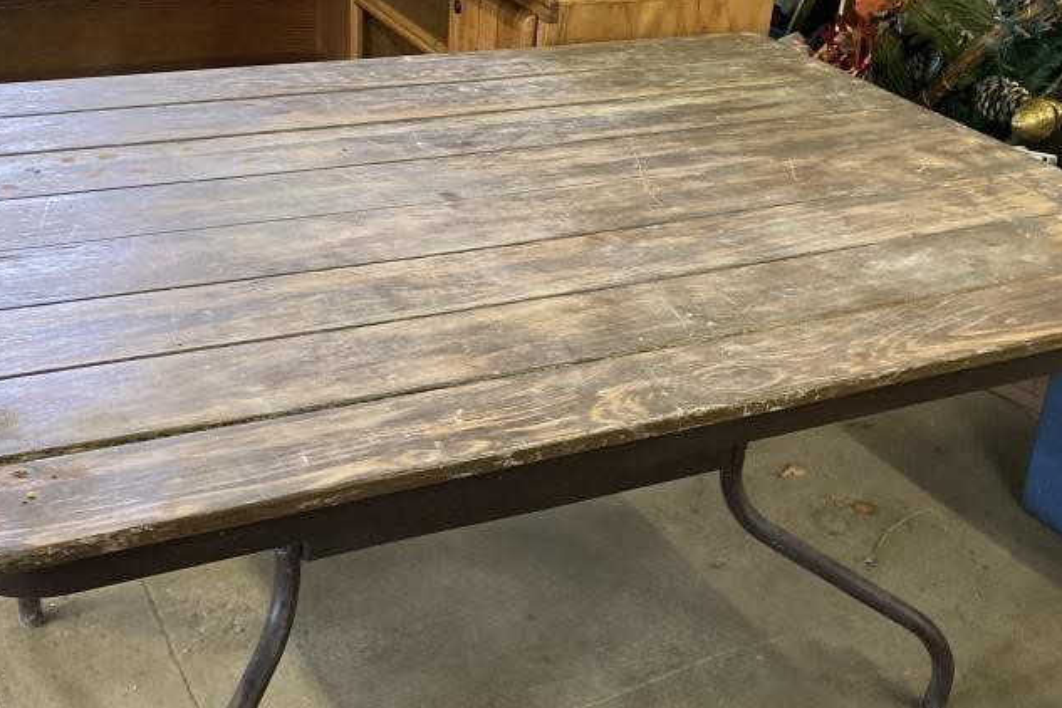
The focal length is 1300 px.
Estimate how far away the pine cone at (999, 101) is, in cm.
238.3
